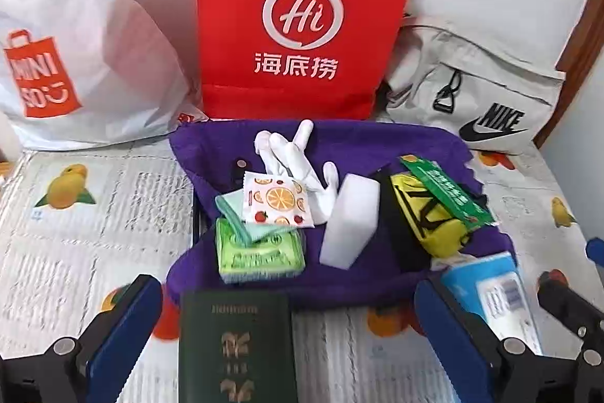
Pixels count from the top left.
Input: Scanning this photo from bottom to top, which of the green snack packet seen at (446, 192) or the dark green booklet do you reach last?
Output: the green snack packet
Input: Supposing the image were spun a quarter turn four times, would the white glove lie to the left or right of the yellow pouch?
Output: left
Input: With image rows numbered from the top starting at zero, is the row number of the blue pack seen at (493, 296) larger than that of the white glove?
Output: yes
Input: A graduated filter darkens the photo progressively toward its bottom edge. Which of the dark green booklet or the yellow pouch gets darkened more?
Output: the dark green booklet
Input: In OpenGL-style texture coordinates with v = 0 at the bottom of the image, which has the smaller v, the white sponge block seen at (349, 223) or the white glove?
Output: the white sponge block
